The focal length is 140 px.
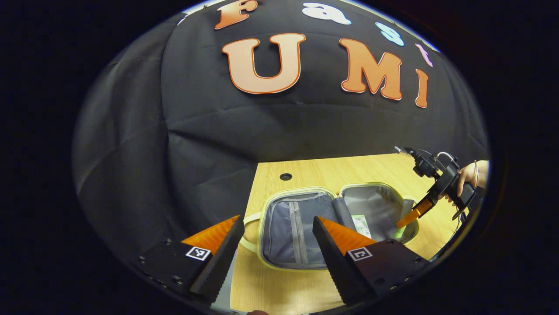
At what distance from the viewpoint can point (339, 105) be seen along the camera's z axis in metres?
0.538

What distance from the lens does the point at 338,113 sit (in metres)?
0.563

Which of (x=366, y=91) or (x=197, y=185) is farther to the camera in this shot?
(x=197, y=185)

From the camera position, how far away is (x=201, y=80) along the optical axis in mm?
476

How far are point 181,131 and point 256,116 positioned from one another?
42.6 centimetres

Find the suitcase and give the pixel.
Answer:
[270,205]

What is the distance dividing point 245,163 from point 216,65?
0.597 meters

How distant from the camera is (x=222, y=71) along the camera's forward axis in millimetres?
456

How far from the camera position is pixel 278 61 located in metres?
0.427

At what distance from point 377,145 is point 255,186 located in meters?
0.707

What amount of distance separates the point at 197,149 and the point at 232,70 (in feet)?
1.658

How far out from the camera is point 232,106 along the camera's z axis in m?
0.561

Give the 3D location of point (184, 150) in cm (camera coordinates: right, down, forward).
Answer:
(-53.6, -6.0, 66.2)

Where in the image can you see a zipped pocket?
(295,227)

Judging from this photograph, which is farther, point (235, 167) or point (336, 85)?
point (235, 167)

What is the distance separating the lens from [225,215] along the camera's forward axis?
81.7 centimetres

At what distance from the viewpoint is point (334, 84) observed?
0.479 m

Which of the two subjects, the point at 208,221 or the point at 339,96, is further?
the point at 208,221

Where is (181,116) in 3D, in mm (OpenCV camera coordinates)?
(-509, -259, 571)
